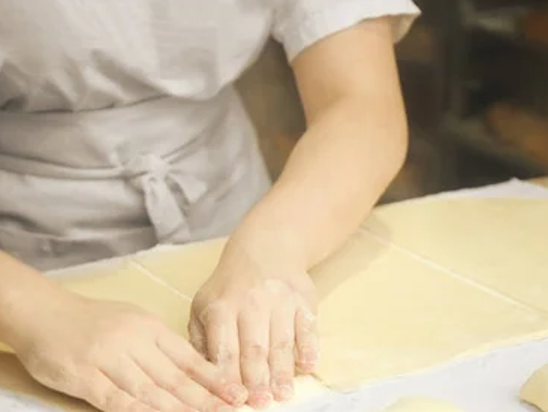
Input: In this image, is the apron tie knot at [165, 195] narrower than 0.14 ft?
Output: No.
